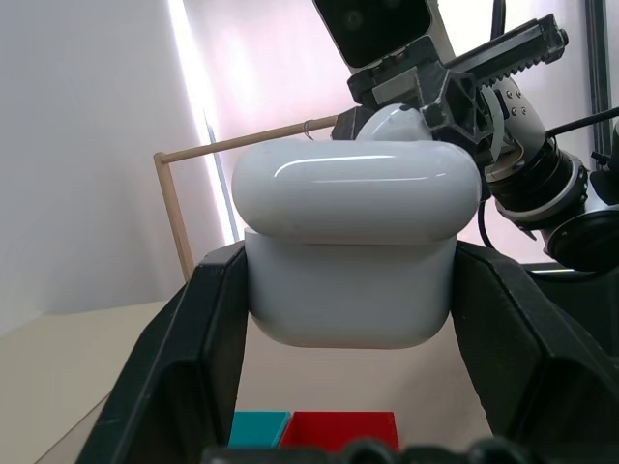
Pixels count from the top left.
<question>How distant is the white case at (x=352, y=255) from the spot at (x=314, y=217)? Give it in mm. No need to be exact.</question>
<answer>approx. 15 mm</answer>
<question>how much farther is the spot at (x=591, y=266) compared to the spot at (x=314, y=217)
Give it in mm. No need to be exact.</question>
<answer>approx. 218 mm</answer>
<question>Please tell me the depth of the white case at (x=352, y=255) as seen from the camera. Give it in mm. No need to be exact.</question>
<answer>approx. 85 mm</answer>
